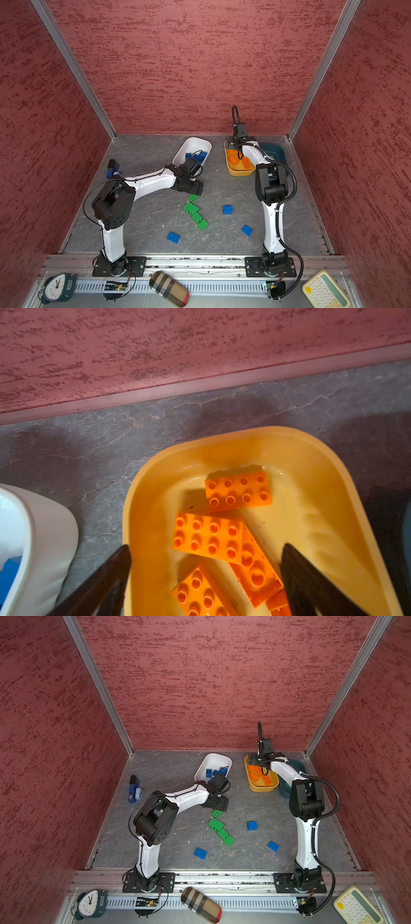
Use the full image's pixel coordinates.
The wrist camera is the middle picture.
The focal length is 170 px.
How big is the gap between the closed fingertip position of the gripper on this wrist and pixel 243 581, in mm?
89

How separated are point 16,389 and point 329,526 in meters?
0.392

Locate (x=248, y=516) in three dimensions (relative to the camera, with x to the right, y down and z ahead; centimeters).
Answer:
(4.4, 5.1, 17.9)

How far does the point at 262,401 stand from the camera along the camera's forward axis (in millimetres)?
208

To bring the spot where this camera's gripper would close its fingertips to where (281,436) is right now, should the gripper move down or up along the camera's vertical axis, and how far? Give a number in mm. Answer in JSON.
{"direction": "up", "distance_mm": 67}

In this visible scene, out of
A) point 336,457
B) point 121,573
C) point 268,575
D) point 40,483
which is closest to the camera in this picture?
point 121,573

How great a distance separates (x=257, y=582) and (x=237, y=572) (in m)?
0.018

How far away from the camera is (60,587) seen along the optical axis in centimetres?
17.9

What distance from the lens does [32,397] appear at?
24.7cm

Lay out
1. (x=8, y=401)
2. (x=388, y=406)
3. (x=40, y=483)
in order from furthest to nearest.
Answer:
(x=8, y=401) > (x=40, y=483) > (x=388, y=406)

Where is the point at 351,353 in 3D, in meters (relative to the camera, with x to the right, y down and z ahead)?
(0.191, -0.133, 0.225)

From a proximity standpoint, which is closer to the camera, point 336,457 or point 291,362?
point 336,457

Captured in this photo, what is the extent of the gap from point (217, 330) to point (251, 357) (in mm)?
62

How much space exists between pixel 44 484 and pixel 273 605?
280 millimetres

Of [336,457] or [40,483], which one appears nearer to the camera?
[336,457]

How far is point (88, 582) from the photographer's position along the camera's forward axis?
0.069 m

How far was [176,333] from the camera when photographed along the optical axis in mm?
177

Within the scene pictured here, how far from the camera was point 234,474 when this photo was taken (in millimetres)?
188

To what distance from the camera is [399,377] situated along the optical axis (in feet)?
0.644

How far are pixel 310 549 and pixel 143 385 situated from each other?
0.275 m

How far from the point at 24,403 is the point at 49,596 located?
0.258 m

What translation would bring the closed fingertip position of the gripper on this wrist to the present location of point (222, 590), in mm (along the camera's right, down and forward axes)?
(18, 65, 72)

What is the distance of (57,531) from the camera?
6.44 inches

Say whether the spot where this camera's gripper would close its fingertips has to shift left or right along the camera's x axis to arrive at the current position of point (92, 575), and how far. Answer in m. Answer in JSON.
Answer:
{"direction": "left", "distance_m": 0.045}

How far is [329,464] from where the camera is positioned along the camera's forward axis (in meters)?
0.124

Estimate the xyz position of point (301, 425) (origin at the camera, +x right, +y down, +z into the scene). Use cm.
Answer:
(10.8, -3.9, 19.7)

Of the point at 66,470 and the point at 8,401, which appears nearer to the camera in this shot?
the point at 66,470
